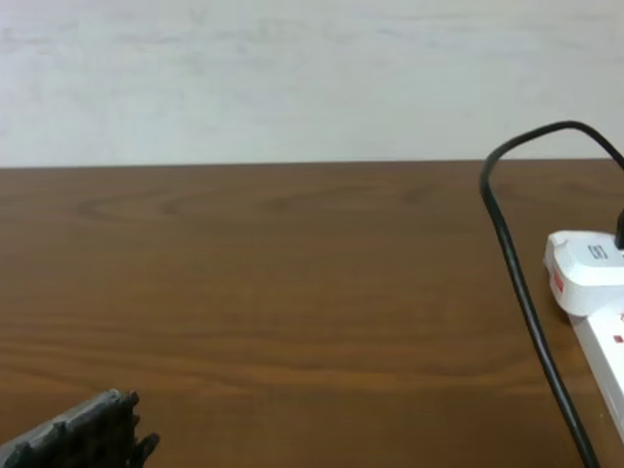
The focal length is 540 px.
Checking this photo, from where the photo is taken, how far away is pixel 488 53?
1.751 feet

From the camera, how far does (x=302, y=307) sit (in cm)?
39.8

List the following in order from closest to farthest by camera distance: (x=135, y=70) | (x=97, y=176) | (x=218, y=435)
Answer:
(x=218, y=435), (x=135, y=70), (x=97, y=176)

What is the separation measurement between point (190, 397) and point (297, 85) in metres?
0.356

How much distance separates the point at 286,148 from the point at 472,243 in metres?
0.259

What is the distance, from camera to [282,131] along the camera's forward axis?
1.987 ft

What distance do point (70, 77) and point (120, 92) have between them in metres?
0.052

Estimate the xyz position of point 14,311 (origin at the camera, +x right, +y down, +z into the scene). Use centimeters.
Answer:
(-22.4, 5.9, 44.6)

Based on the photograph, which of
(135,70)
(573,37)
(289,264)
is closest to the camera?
(289,264)

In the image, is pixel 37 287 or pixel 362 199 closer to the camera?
pixel 37 287

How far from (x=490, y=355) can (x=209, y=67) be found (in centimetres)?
41.6

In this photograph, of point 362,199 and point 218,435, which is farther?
point 362,199

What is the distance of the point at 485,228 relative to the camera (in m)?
0.460

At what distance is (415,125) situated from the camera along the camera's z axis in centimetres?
58.2

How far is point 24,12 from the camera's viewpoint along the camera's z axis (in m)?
0.583

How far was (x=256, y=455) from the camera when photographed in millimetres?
293

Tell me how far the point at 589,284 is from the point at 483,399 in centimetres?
9.5

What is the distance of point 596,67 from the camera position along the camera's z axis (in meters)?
0.522

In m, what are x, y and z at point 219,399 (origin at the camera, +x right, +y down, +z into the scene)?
(-0.054, 0.099, 0.332)

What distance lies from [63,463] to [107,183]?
58.6cm

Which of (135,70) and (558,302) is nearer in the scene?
(558,302)

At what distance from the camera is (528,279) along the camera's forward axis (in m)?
0.387

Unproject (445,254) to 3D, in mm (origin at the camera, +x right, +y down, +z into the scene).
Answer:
(110, 17, 431)
